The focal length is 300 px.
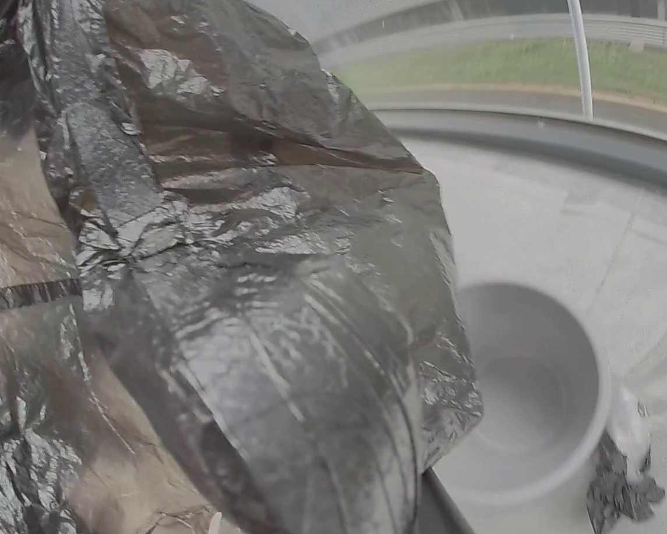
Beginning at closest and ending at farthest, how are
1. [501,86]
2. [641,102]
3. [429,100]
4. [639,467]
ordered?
[639,467]
[641,102]
[501,86]
[429,100]

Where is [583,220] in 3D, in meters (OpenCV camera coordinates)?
(0.465, -0.100, 0.444)

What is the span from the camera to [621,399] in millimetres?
242

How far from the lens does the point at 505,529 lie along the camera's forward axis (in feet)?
0.951

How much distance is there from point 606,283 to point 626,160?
0.261 metres

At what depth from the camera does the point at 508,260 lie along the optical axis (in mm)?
512

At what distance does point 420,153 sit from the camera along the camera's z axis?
2.742 ft

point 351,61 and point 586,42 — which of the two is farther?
point 351,61

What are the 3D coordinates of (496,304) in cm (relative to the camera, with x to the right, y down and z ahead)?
(18.7, 4.1, 31.2)

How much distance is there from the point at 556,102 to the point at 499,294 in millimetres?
568

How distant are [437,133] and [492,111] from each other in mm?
173

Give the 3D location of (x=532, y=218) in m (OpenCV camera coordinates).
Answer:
(0.393, -0.104, 0.518)

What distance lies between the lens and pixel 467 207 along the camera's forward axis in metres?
0.637

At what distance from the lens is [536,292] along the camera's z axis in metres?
0.255

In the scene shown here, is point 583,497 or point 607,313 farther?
point 607,313

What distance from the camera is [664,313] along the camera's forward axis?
0.285 metres

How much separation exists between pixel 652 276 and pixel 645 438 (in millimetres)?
267

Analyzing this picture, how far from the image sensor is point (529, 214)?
52.6 cm

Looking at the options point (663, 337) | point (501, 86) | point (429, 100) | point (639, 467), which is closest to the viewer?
point (639, 467)

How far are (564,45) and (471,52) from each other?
231mm

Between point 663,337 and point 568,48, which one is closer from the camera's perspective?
point 663,337

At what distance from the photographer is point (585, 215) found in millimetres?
445

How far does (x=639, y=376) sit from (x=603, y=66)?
1.867ft
